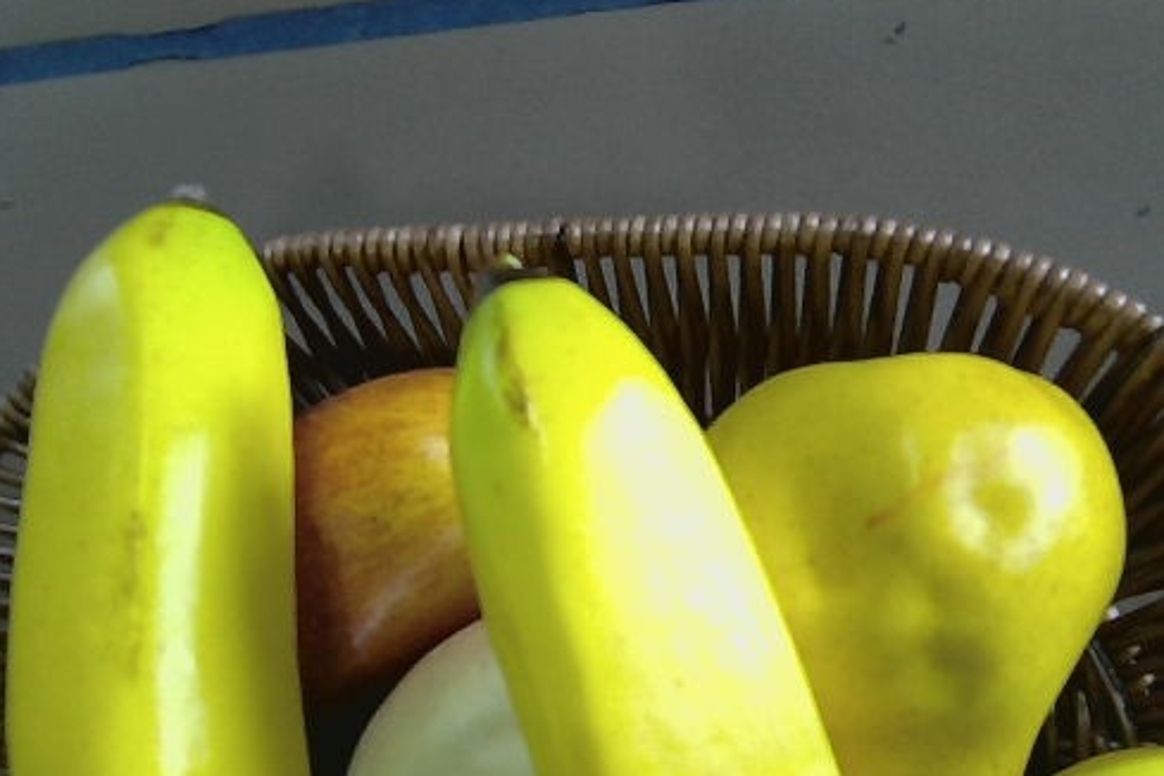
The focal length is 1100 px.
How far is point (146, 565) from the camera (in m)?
0.159
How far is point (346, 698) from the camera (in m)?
0.202
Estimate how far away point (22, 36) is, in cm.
29.4
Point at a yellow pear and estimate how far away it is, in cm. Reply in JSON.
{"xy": [929, 555], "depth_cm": 15.1}
